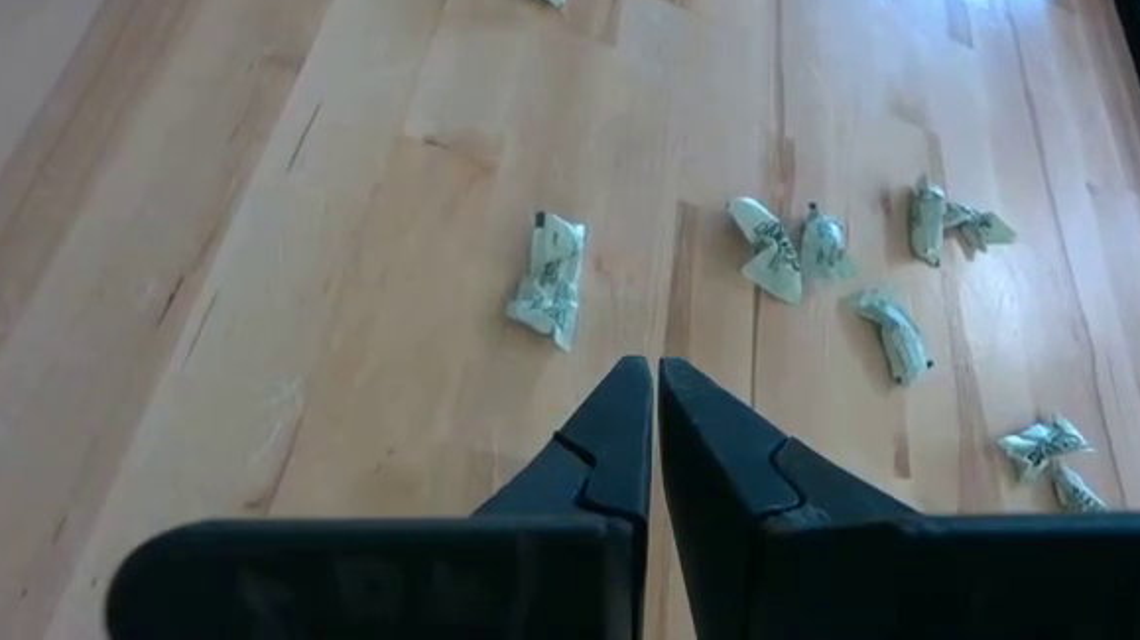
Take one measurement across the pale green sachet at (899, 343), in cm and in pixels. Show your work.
Actual span ≈ 4.7 cm
Edges: (871, 290), (916, 375)
Apparent span = √((916 - 871)² + (375 - 290)²) = 96 px
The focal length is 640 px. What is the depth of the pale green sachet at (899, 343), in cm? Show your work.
Distance = focal length · actual span / apparent span = 640 · 4.7 / 96 = 31.3 cm
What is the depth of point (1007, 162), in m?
0.421
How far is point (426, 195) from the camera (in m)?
0.267
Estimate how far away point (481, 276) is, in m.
0.261
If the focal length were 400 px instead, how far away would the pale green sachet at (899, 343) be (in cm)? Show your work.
Distance = focal length · actual span / apparent span = 400 · 4.7 / 96 = 19.6 cm
